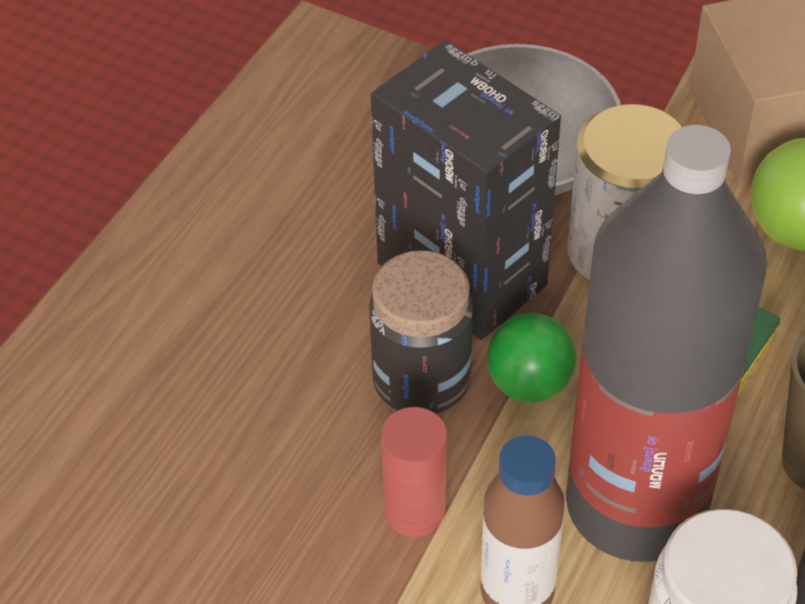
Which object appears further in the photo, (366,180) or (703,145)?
(366,180)

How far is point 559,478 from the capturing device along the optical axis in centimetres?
105.6

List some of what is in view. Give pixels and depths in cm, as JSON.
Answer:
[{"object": "bottle", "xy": [663, 351], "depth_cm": 85.7}, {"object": "cylinder", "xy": [414, 471], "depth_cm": 97.8}]

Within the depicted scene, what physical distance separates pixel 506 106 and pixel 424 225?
0.339 ft

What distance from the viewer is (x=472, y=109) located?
3.387 ft

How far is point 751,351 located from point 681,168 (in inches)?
12.39

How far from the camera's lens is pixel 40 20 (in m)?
2.717

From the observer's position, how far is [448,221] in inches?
41.97

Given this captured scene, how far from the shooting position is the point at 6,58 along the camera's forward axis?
8.735 ft

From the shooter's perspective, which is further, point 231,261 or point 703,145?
point 231,261

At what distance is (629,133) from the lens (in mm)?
1089

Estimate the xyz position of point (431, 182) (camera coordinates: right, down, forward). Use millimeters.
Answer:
(18, -74, 1053)

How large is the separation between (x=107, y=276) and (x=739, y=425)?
43.7 cm

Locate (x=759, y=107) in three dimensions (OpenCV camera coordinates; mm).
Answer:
(241, -132, 1149)

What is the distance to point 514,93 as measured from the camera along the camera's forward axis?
104.1cm

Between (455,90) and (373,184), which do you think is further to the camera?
(373,184)

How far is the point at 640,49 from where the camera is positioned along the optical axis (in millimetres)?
2653

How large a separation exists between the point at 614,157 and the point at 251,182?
11.14 inches
